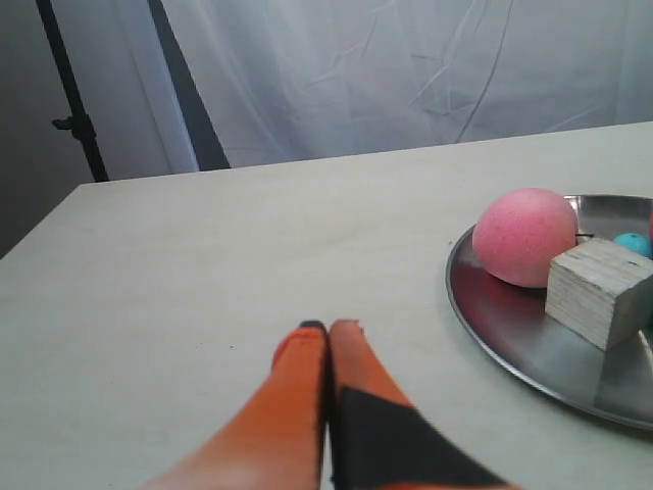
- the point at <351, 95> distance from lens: 803 mm
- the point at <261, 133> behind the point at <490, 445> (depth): 558 mm
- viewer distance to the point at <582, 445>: 295 mm
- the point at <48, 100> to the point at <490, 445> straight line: 948 mm
